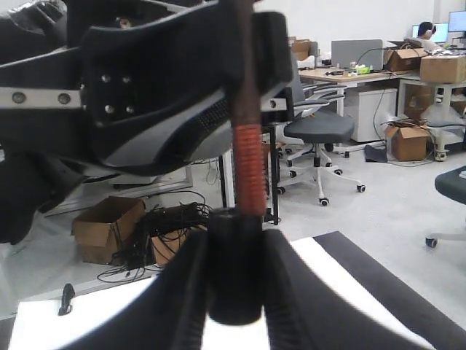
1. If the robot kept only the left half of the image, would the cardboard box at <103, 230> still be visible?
yes
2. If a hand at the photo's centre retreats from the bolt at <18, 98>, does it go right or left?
right
